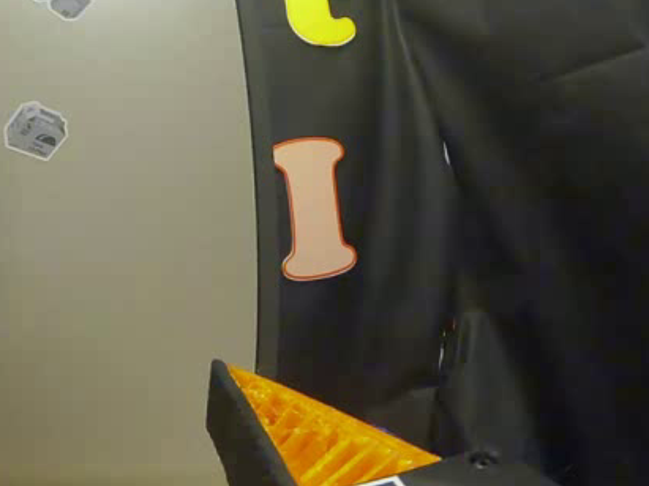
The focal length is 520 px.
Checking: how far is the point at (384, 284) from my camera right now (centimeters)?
Around 109.7 centimeters
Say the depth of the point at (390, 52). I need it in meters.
Around 1.051 meters
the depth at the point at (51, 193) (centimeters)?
Around 32.7 centimeters
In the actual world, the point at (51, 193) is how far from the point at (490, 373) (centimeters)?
Around 87.1 centimeters
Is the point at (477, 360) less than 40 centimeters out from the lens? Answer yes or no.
No
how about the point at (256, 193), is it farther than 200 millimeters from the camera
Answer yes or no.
Yes
